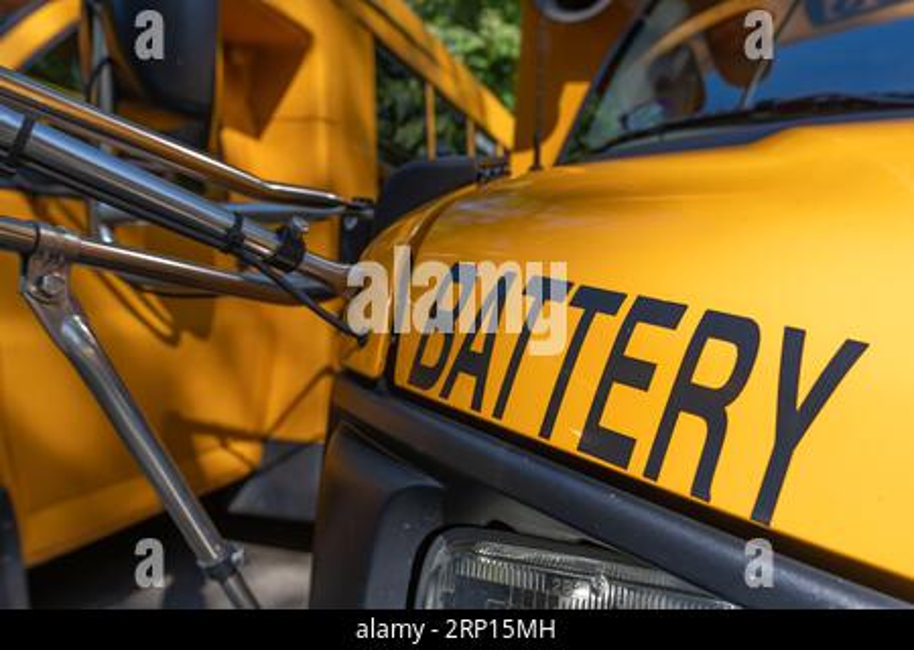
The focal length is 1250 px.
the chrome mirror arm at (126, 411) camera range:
83.1 centimetres
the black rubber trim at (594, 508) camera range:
66.6 centimetres
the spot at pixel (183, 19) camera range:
77.8 centimetres
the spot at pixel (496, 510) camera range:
71.9 centimetres
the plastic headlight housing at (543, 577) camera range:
70.4 centimetres
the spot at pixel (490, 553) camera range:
72.4 centimetres
